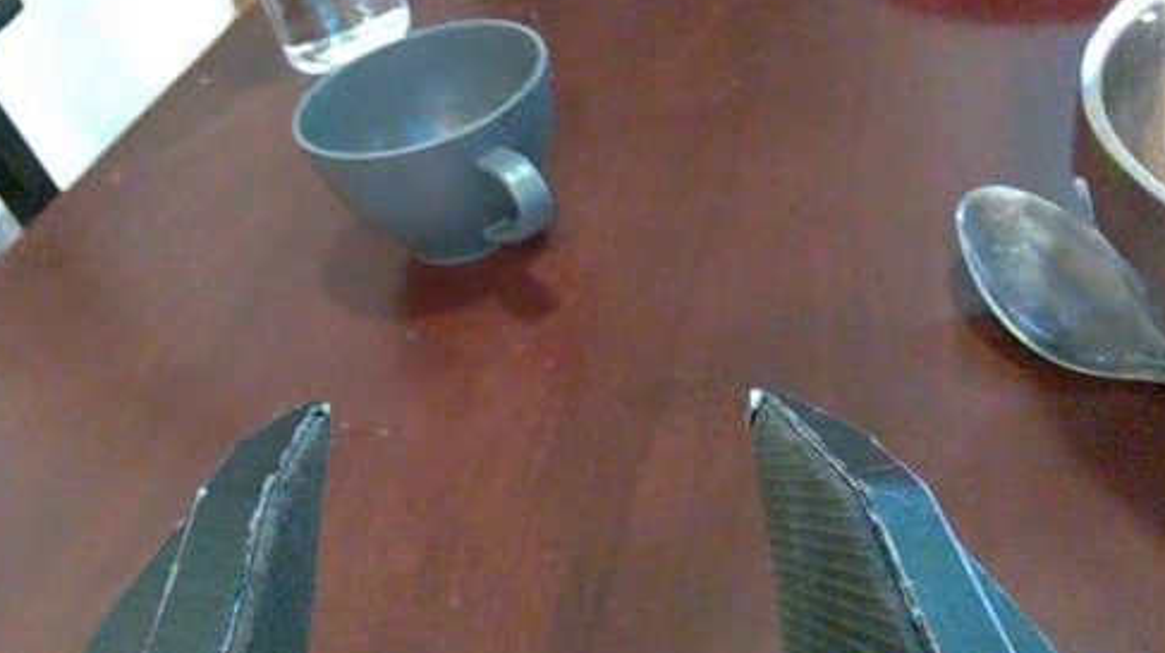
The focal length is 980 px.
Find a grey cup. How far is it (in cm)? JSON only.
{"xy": [462, 173], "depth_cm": 32.0}
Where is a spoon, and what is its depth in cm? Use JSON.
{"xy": [1053, 281], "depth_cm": 26.0}
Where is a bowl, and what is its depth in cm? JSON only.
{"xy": [1154, 223], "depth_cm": 20.3}
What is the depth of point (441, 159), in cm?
31.6
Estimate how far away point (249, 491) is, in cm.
8.9
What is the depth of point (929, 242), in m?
0.30
